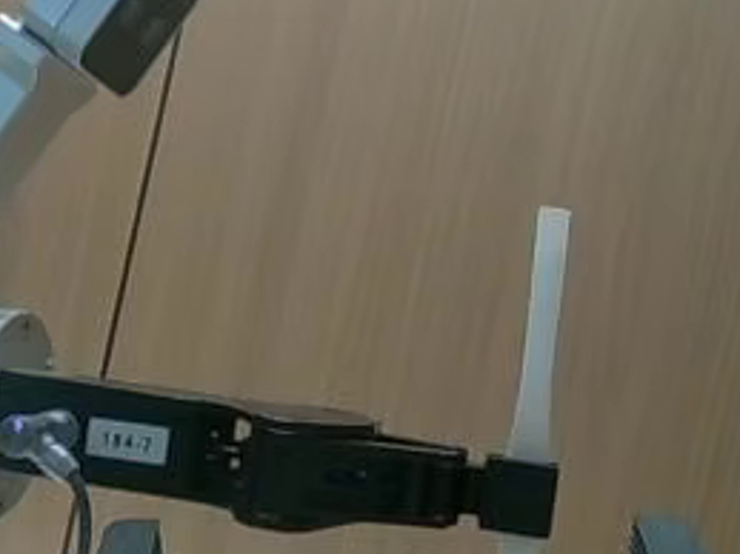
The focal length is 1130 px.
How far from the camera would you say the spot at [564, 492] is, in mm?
about 510 mm

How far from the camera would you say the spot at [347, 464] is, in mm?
about 260 mm

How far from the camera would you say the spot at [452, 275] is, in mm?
about 561 mm

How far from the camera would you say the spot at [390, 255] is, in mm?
about 586 mm

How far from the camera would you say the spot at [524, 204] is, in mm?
about 542 mm

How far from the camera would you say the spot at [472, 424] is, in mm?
about 542 mm

